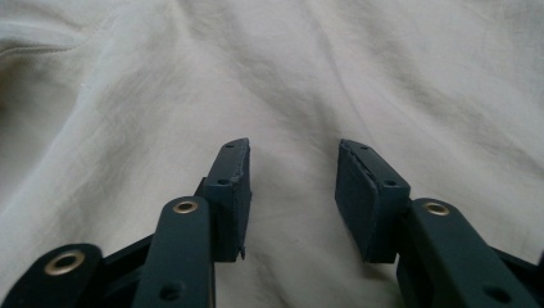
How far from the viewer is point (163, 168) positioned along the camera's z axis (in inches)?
6.04

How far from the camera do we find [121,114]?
16.0 centimetres

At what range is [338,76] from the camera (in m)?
0.163

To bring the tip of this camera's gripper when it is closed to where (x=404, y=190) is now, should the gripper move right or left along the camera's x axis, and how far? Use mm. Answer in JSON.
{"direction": "right", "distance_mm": 27}

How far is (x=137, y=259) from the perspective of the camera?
0.068 meters

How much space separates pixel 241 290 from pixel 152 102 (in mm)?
116

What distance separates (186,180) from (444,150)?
0.136m

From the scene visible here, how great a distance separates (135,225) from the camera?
0.439 ft

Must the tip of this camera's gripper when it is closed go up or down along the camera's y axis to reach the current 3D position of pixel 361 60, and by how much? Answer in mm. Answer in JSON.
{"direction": "up", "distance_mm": 63}

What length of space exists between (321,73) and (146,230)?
0.408 feet

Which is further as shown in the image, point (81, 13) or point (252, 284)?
point (81, 13)

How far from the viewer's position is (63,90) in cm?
17.6

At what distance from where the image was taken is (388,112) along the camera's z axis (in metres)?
0.156

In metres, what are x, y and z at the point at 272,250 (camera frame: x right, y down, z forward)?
(0.001, 0.047, 0.135)

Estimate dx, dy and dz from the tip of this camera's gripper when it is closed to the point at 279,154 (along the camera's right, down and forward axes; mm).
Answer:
(-5, -6, 39)

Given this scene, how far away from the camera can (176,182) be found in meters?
0.146

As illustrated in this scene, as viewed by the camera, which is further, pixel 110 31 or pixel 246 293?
pixel 110 31

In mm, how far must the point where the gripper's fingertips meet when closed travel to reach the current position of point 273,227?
39

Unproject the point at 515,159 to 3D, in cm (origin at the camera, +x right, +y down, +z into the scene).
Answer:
(12.3, 0.3, 14.0)

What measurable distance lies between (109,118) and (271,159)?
9.6cm

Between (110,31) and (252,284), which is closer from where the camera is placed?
(252,284)

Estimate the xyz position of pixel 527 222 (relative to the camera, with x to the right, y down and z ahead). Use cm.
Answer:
(11.9, 3.2, 12.9)

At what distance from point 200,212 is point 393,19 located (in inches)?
6.48

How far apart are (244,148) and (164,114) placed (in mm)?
83

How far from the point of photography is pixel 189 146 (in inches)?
6.18
